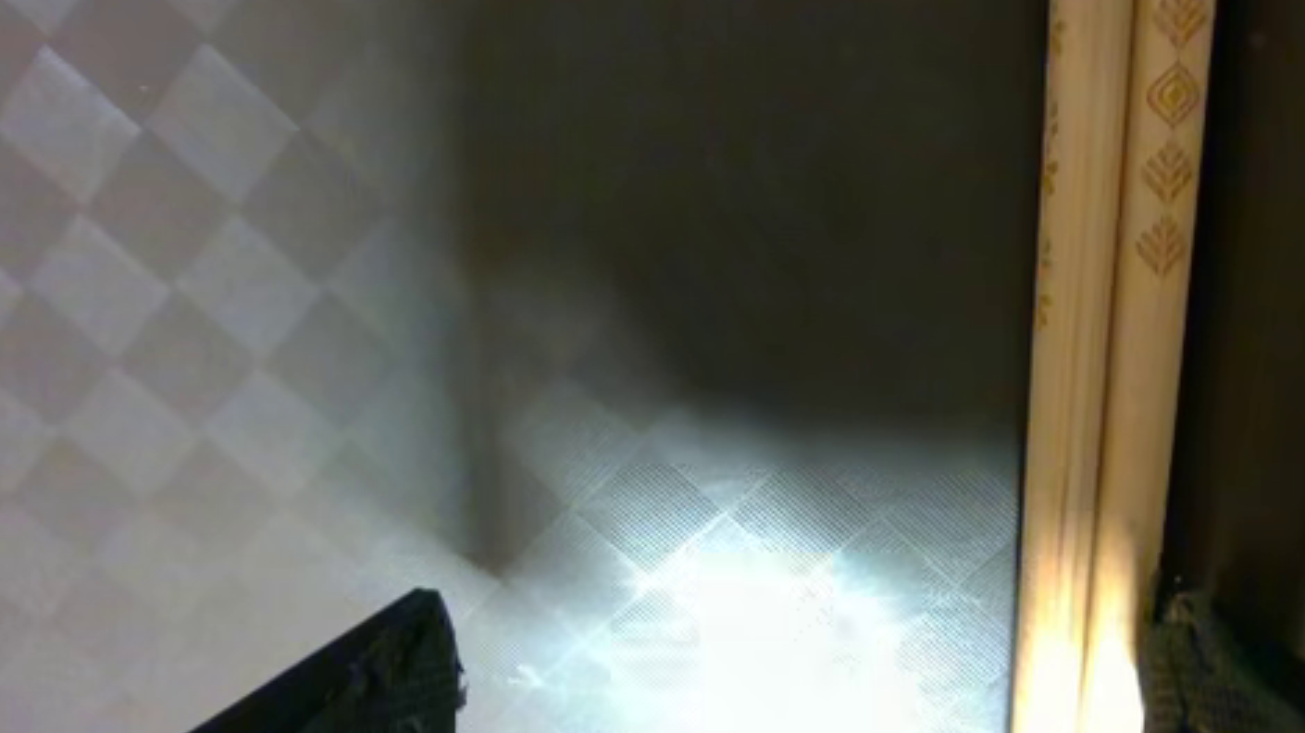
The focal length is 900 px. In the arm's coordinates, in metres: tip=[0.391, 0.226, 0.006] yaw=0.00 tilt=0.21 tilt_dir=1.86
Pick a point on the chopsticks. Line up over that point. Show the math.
Chopsticks: at (1109, 259)
Going straight down, the gripper lands at: (786, 599)
Gap right in the image ≈ 0.032 m
Gap up in the image ≈ 0.043 m
Image right, in the arm's axes = (cos(yaw), sin(yaw)) = (cos(0.00), sin(0.00)) = (1.000, 0.000)
Image up, in the arm's axes = (-sin(yaw), cos(yaw)) = (0.000, 1.000)
Move = gap right × image right + gap up × image up = 0.032 × (1.000, 0.000) + 0.043 × (0.000, 1.000) = (0.032, 0.043) m
Target = tip + move = (0.391, 0.226) + (0.032, 0.043) = (0.423, 0.269) m
Length of the move = √(0.032² + 0.043²) = 0.054 m
Lined up before the move (within 0.02 m)? 0.054 ≥ 0.02, so no
